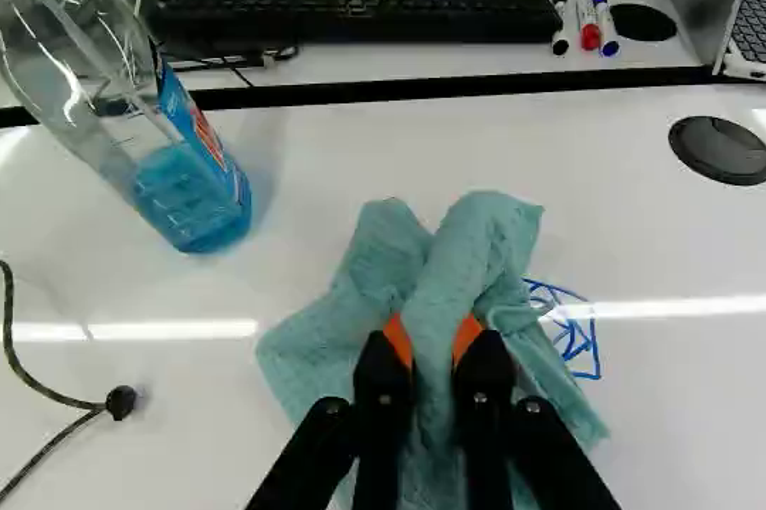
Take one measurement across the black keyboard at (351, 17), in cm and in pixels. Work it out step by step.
True size ≈ 42.5 cm
Endpoints: (158, 17), (558, 17)
Size in pixels = 558 − 158 = 400 px
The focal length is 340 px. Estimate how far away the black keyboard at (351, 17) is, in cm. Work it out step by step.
Distance = focal length × true size / size in pixels = 340 × 42.5 / 400 = 36.1 cm
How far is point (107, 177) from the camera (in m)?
0.176
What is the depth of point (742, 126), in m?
0.314
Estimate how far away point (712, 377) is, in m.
0.202
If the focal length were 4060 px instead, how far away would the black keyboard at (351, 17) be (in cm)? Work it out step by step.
Distance = focal length × true size / size in pixels = 4060 × 42.5 / 400 = 431.4 cm
